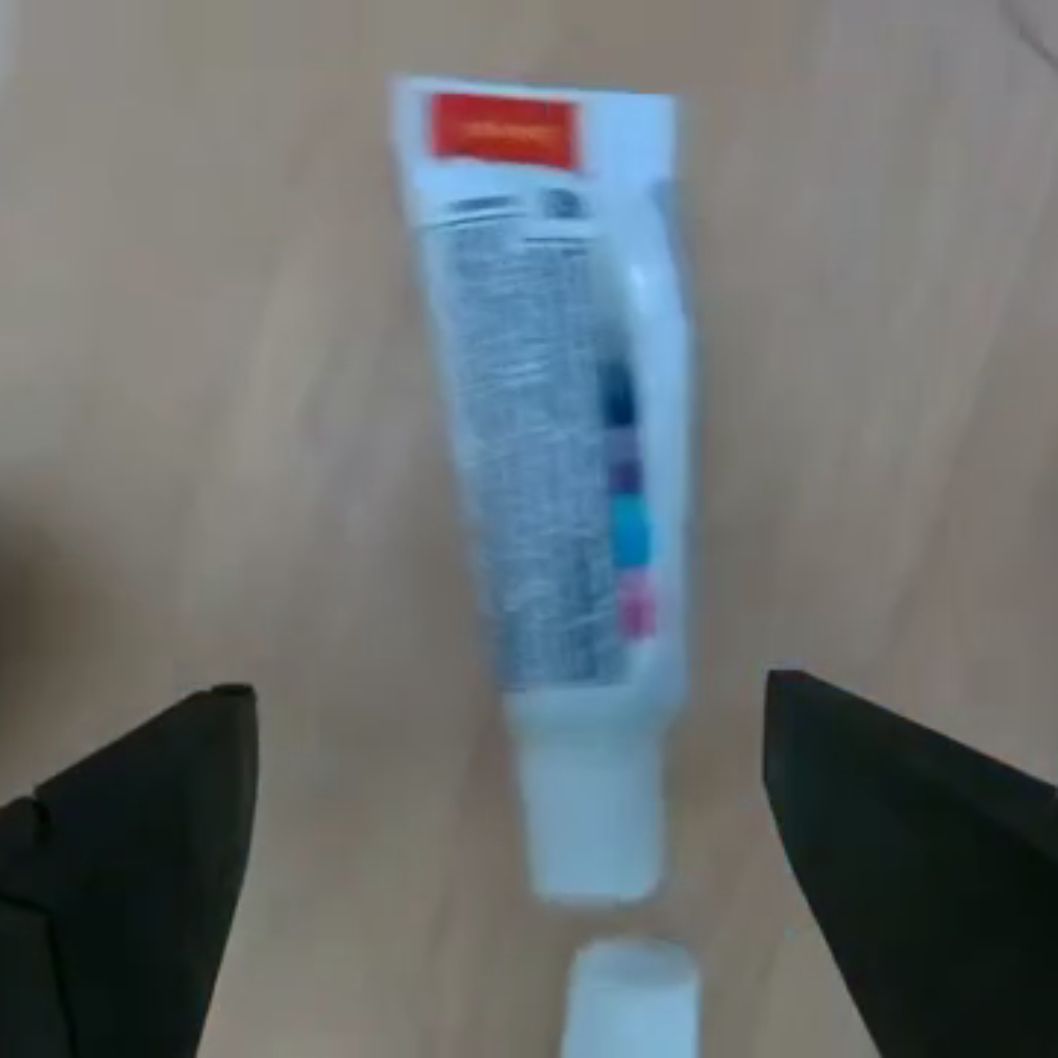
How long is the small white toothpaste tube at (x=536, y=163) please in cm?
10.3 cm
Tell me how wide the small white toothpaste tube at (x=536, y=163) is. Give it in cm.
2.7 cm
